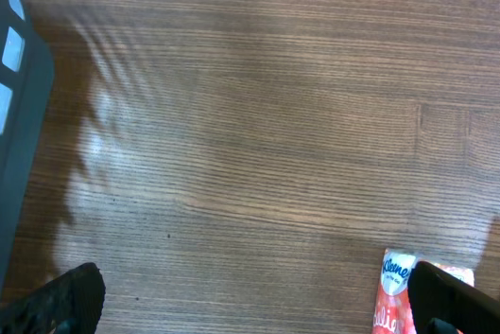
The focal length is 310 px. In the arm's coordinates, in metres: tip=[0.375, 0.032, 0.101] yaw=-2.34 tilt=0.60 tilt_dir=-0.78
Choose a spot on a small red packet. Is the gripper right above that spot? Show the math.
Small red packet: at (392, 320)
Spot straight below the gripper: (255, 245)
Offset right in the image ~ 0.079 m
Offset up in the image ~ -0.039 m
Image right, in the arm's axes = (cos(yaw), sin(yaw)) = (cos(-2.34), sin(-2.34)) = (-0.696, -0.718)
Image up, in the arm's axes = (-sin(yaw), cos(yaw)) = (0.718, -0.696)
Move = offset right * image right + offset up * image up = 0.079 * (-0.696, -0.718) + (-0.039) * (0.718, -0.696) = (-0.083, -0.030) m
Goal = tip + move = (0.375, 0.032) + (-0.083, -0.030) = (0.292, 0.002) m
Distance to move = sqrt((-0.083)**2 + (-0.030)**2) = 0.088 m
Lined up (within 0.02 m)? 0.088 >= 0.02, so no
